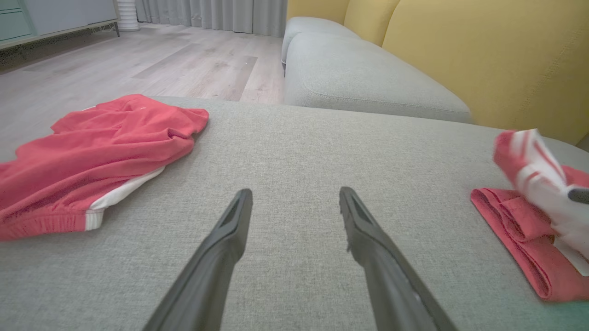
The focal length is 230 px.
the folded garment near (515, 221) depth from viewpoint: 206 millimetres
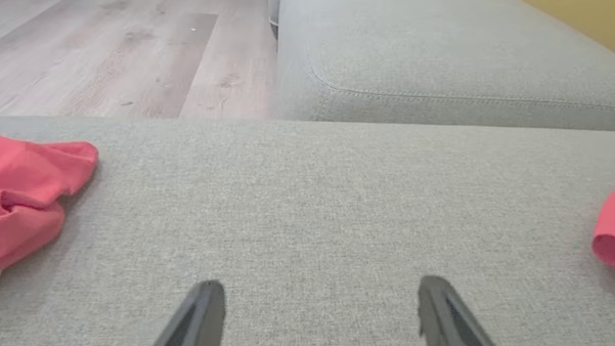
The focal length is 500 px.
the spot at (583, 229) depth from viewpoint: 301 millimetres
